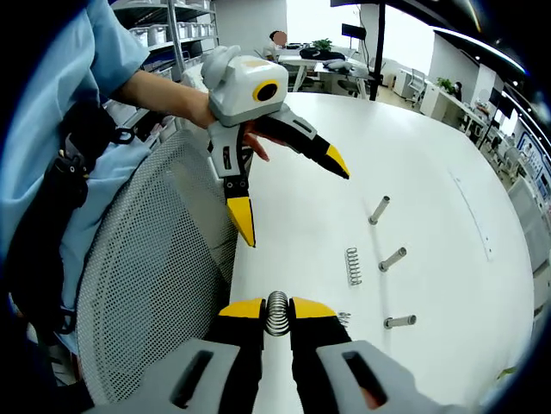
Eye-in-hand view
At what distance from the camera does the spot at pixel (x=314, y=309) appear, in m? 0.090 metres
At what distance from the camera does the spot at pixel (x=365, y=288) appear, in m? 0.215 metres
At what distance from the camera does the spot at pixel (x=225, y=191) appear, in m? 0.160 metres
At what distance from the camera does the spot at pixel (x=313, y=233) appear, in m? 0.269 metres
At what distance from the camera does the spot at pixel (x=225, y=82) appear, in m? 0.127 metres
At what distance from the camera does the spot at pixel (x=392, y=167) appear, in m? 0.352 metres
